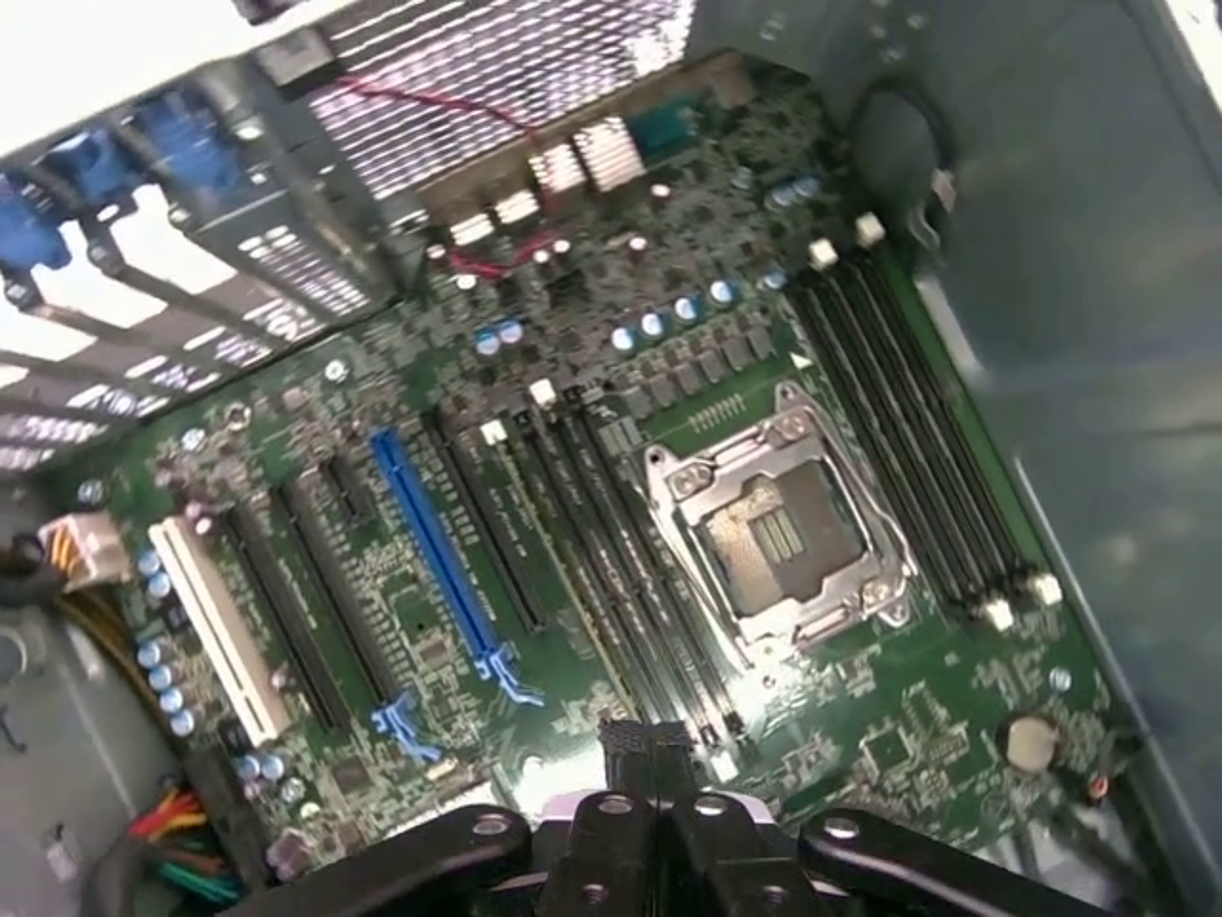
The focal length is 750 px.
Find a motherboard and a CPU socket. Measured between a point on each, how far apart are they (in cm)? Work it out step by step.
Motherboard: pixel (663, 469), depth ≈ 28.5 cm
CPU socket: pixel (791, 545), depth ≈ 28.6 cm
Gap in the image plane ≈ 5.7 cm
Depth gap = 28.6 - 28.5 = 0.1 cm
Total distance = √(gap in the image plane² + depth gap²) = √(5.7² + 0.1²) = 5.7 cm
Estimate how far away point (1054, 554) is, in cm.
28.6
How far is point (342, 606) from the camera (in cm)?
27.3
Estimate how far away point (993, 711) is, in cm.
29.0
